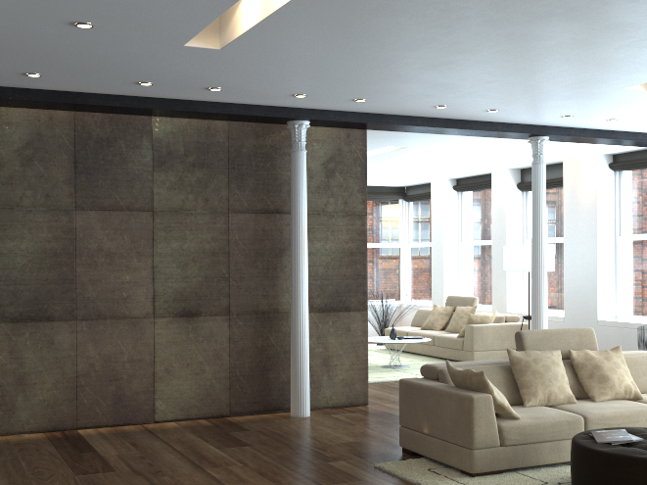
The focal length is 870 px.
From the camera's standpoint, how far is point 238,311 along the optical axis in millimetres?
8510

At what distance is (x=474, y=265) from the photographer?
1548 centimetres

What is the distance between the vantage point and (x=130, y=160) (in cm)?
809

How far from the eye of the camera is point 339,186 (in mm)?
9019

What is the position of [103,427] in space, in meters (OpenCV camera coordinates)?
(-2.04, 1.71, 7.94)

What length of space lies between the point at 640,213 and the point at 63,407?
8.18 meters

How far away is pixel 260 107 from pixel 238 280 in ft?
5.57

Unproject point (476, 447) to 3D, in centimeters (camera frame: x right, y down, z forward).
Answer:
(106, 142, 600)

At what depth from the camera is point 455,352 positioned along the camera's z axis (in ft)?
42.0

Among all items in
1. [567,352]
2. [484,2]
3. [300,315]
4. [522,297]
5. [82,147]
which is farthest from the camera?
[522,297]

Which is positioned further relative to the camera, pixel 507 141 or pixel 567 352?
pixel 507 141

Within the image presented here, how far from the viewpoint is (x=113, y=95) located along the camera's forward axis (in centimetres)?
760

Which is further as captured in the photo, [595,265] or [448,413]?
[595,265]

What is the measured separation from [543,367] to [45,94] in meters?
4.69

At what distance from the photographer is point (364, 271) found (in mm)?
9126

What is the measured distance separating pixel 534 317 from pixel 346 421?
9.16 feet

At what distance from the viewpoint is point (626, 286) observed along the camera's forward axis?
1220 centimetres

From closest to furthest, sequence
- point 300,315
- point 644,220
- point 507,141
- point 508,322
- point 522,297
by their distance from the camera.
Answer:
point 300,315 < point 507,141 < point 644,220 < point 508,322 < point 522,297

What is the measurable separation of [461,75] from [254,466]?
346 cm

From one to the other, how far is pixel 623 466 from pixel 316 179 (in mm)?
4600

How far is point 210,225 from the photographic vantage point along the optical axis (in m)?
8.41

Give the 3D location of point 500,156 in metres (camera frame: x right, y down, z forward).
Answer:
(2.52, -1.22, 12.46)

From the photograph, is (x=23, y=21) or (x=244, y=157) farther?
(x=244, y=157)
